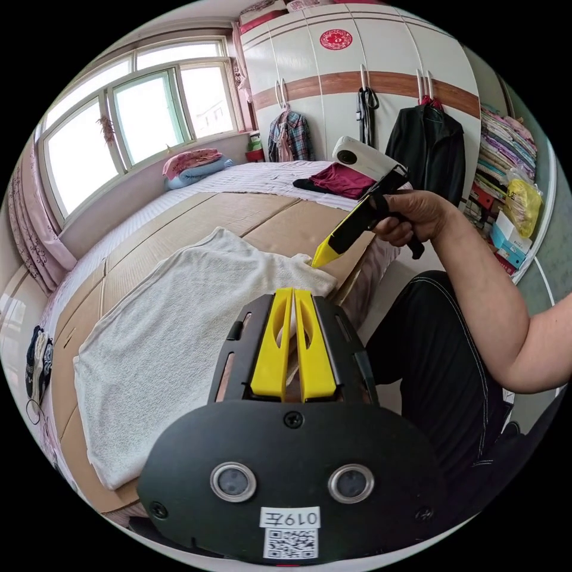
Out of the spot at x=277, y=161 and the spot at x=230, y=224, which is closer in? the spot at x=230, y=224
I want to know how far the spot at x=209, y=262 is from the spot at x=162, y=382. 34 cm
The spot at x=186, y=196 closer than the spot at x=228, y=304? no
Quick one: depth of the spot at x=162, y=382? 25 cm
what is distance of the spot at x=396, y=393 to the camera 83 cm
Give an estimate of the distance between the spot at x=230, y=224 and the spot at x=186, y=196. 126 cm
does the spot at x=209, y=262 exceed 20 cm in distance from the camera yes
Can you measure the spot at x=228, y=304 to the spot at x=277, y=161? 299 cm
